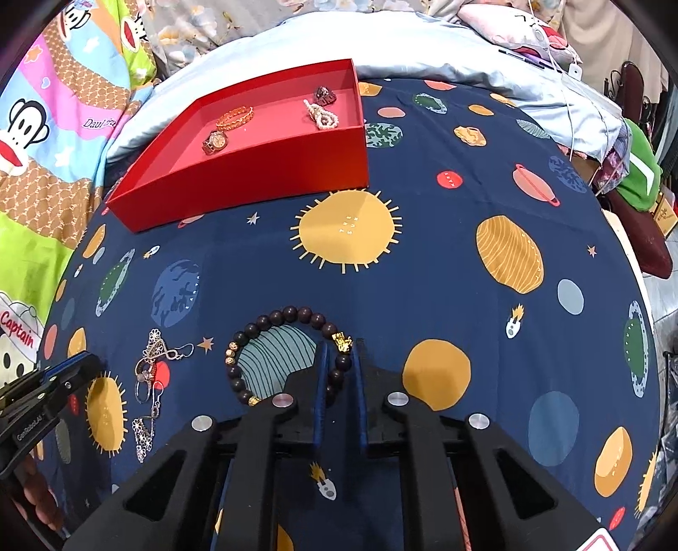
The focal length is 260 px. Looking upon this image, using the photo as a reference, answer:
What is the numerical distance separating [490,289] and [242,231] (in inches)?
6.64

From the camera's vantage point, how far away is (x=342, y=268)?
0.152m

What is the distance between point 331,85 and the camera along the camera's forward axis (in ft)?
0.944

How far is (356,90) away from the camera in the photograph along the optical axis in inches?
7.06

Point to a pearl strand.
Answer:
(321, 116)

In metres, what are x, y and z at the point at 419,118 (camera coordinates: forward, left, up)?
(0.229, -0.084, 0.177)

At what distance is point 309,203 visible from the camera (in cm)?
18.1

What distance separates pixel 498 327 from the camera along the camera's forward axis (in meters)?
0.122

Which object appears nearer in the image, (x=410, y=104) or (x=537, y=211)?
(x=537, y=211)

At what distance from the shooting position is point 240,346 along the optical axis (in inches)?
5.46

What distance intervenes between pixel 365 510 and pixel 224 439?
0.262ft

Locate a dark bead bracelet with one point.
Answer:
[276,321]

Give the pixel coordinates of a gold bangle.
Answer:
(234, 117)

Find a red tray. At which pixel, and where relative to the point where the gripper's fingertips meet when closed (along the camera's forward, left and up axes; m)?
(254,169), offset (0.030, 0.060, 0.115)

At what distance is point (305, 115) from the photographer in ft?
0.859

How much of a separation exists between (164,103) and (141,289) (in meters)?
0.504

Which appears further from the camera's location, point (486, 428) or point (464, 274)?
point (464, 274)

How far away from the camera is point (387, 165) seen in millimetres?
191

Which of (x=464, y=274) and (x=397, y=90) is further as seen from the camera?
(x=397, y=90)

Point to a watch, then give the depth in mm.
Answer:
[215, 141], 244 mm

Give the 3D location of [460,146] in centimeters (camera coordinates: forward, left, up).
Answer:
(19.7, -11.0, 12.7)

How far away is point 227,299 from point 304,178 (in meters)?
0.096
